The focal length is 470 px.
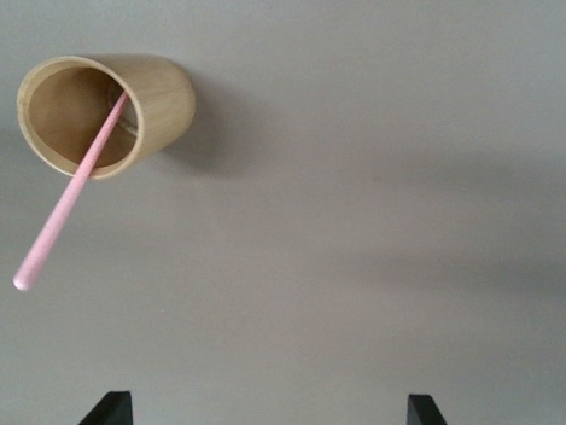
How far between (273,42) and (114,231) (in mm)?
239

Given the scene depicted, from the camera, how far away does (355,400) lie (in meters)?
0.514

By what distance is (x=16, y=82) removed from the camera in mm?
434

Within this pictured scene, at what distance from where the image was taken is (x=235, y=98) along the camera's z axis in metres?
0.419

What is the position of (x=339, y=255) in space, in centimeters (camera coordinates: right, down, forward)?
(5.6, 4.3, 45.8)

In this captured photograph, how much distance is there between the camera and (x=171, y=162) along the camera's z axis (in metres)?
0.444

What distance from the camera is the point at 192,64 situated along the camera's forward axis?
413 mm

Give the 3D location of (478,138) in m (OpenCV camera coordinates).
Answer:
(0.173, -0.066, 0.408)

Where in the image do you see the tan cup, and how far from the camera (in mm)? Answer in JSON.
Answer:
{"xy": [140, 108], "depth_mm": 312}

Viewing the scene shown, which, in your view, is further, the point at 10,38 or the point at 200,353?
the point at 200,353

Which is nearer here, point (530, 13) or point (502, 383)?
point (530, 13)

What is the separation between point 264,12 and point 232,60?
1.88 inches

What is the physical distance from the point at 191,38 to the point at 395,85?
178mm

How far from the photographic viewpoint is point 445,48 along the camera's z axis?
0.388 metres

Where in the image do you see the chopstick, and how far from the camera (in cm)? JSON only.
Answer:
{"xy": [68, 203], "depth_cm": 30.0}

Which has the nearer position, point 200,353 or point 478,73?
point 478,73

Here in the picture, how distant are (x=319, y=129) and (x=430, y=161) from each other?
104 millimetres

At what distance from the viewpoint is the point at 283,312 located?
48.5cm

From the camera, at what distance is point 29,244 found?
0.487m
